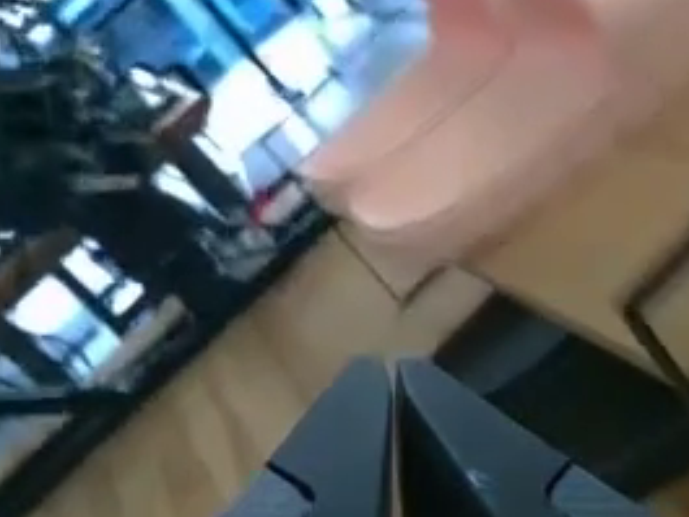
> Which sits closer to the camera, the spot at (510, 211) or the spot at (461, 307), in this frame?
the spot at (510, 211)
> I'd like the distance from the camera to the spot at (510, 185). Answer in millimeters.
about 355 mm
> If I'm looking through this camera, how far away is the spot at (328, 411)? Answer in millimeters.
about 87 mm
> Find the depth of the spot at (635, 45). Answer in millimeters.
about 348 mm
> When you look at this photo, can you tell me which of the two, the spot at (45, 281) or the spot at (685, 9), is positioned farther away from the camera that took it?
the spot at (45, 281)
